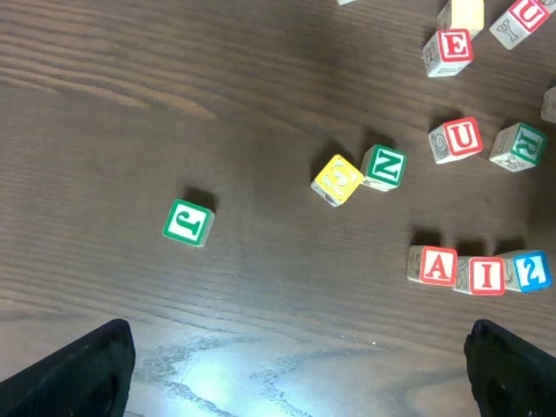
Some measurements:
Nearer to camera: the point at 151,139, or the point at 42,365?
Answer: the point at 42,365
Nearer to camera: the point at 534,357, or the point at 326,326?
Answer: the point at 534,357
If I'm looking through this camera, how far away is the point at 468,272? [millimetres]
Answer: 301 mm
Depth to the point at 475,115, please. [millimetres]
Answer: 346 mm
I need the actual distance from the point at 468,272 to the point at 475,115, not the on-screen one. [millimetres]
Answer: 151 mm
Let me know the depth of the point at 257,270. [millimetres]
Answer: 324 mm
